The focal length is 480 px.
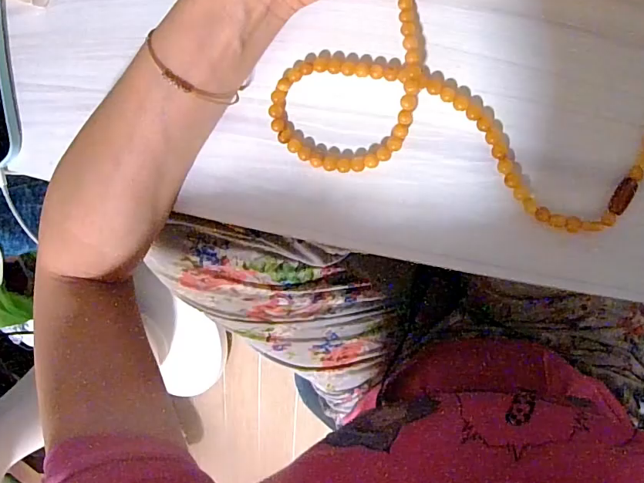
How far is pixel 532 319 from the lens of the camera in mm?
414

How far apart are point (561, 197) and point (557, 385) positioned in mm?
270

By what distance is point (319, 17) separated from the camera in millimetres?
227

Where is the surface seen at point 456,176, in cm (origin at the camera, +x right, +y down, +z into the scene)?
(6.4, -3.1, 21.7)

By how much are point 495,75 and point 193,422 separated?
5.015 feet

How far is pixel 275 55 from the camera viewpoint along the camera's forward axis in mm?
238

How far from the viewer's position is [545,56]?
0.627 ft

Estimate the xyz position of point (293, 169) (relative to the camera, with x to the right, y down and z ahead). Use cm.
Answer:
(-1.5, -3.7, 24.6)

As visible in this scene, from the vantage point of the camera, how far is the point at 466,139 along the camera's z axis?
0.21m

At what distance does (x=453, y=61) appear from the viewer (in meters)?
0.21

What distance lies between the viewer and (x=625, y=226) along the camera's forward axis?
0.19 metres

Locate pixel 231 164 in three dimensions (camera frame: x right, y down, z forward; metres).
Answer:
(-0.051, -0.042, 0.259)

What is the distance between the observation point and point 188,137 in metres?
0.24

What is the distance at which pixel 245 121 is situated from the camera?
0.826ft
